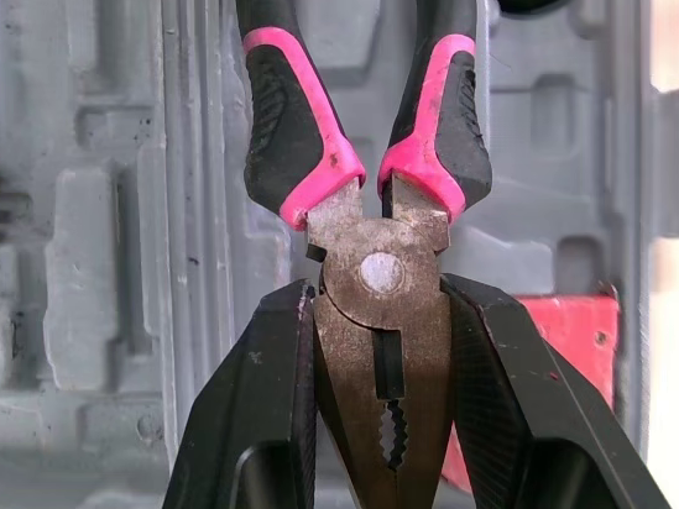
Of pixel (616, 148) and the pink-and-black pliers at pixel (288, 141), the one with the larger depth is pixel (616, 148).
